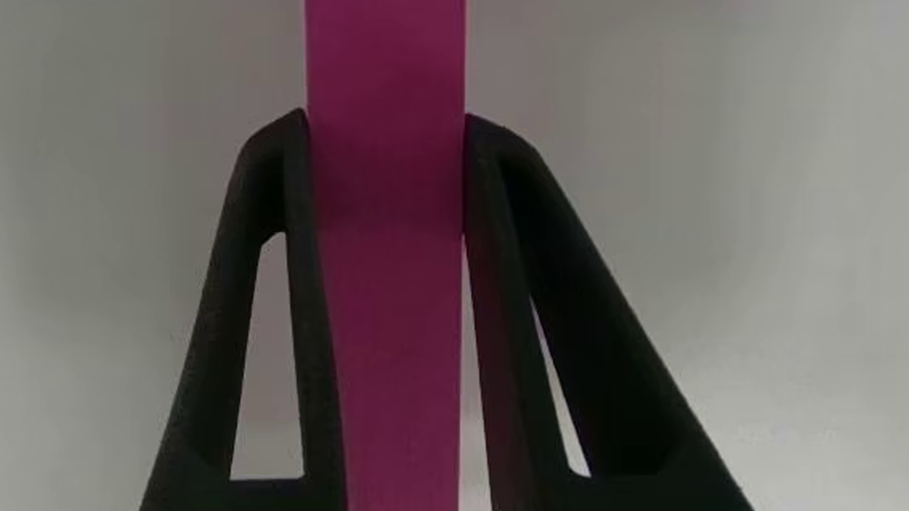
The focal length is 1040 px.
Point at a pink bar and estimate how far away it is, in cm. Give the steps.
Position in the image: (385, 104)
Edges: (308, 122), (464, 122)
Span in the image = 464 - 308 = 156 px
Actual span ≈ 1.7 cm
Distance from the camera = focal length · actual span / span in the image = 1040 · 1.7 / 156 = 11.3 cm
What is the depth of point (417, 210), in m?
0.119
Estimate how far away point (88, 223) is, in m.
0.149
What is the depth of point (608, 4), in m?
0.142
